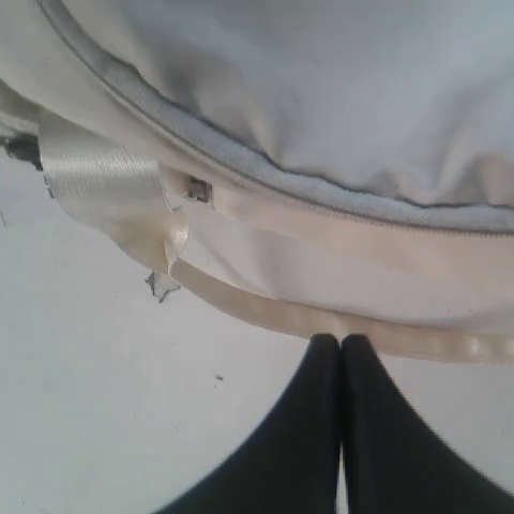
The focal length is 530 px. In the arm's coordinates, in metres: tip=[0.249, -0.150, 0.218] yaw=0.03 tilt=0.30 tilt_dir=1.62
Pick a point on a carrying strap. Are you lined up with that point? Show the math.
Carrying strap: pixel (106, 184)
Where the gripper would land: (337, 265)
Offset right in the image ≈ -0.083 m
Offset up in the image ≈ 0.045 m
Image right, in the arm's axes = (cos(yaw), sin(yaw)) = (cos(0.03), sin(0.03)) = (1.000, 0.030)
Image up, in the arm's axes = (-sin(yaw), cos(yaw)) = (-0.030, 1.000)
Move = offset right × image right + offset up × image up = -0.083 × (1.000, 0.030) + 0.045 × (-0.030, 1.000) = (-0.084, 0.043) m
Goal = tip + move = (0.249, -0.150) + (-0.084, 0.043) = (0.165, -0.107) m
Distance to move = √((-0.084)² + 0.043²) = 0.094 m
Lined up (within 0.02 m)? 0.094 ≥ 0.02, so no
